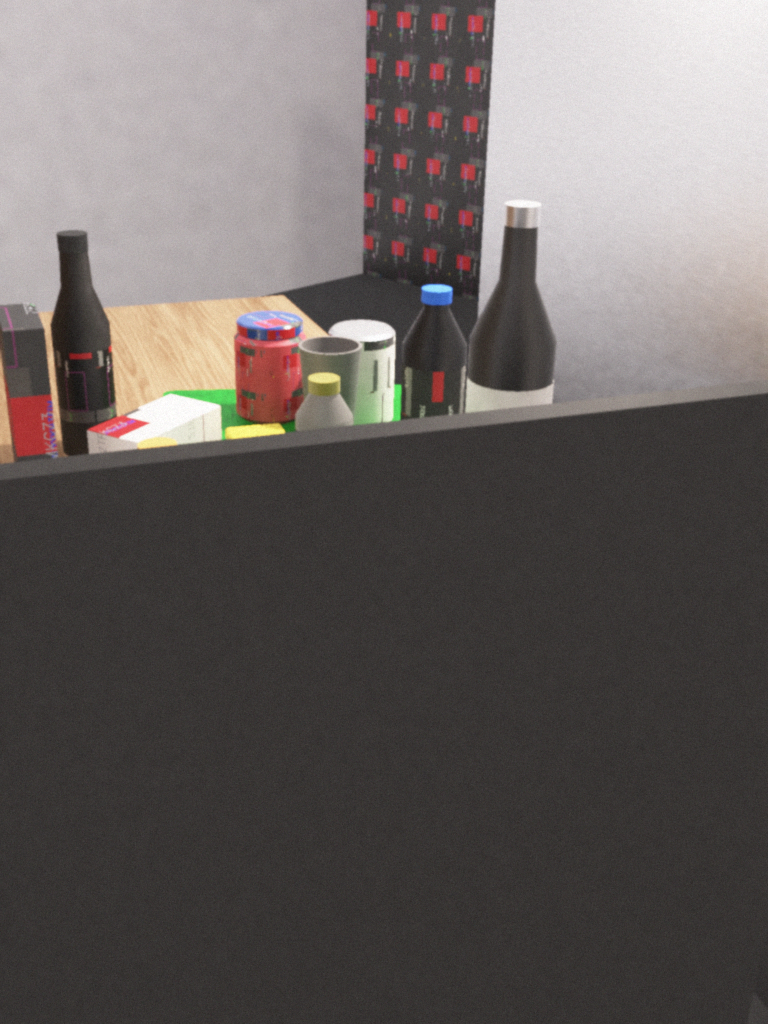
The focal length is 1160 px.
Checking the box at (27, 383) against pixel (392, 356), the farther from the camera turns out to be pixel (392, 356).
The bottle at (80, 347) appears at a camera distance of 1178 mm.
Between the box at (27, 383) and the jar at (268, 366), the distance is 315 mm.
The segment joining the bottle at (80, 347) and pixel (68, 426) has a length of 90 mm.
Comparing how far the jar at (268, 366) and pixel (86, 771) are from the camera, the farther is the jar at (268, 366).
